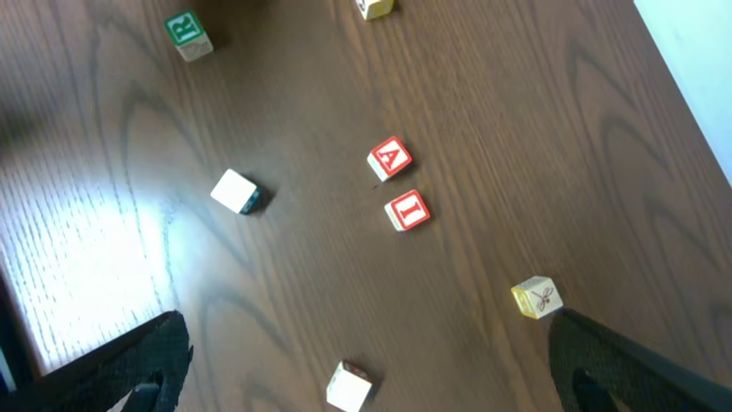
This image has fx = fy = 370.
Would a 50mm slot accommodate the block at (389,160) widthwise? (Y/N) Y
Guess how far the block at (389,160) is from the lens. 13.9in
